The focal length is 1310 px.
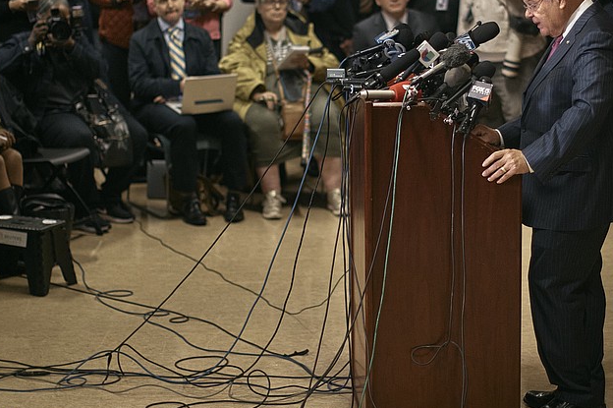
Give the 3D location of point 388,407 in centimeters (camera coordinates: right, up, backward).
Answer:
(25, -62, -404)

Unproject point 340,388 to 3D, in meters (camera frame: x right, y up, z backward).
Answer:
(0.12, -0.65, -4.66)

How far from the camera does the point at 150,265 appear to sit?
21.4 ft

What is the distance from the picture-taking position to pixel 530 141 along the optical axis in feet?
13.5

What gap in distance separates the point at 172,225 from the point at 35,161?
985 millimetres

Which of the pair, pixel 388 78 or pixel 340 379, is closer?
pixel 388 78

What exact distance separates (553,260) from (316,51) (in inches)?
158

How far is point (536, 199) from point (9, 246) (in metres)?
2.94

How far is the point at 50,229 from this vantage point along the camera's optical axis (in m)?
6.03

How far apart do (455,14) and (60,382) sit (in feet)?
13.3

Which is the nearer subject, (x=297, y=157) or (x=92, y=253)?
(x=92, y=253)

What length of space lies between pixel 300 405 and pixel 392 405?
1.81 feet

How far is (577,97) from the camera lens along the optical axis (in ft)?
12.9

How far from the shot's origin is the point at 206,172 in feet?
25.5

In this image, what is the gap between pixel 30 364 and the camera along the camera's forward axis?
4.99 meters

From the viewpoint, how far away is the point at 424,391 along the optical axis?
13.2 ft

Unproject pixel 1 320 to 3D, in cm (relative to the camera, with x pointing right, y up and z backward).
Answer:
(-129, -49, -562)

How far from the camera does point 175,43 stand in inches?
301

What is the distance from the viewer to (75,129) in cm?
719

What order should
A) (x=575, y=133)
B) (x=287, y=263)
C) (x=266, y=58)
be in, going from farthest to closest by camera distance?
(x=266, y=58)
(x=287, y=263)
(x=575, y=133)

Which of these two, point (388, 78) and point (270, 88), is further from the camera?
point (270, 88)

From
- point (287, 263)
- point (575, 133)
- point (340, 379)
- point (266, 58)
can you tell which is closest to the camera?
point (575, 133)

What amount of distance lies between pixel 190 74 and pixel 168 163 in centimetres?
57
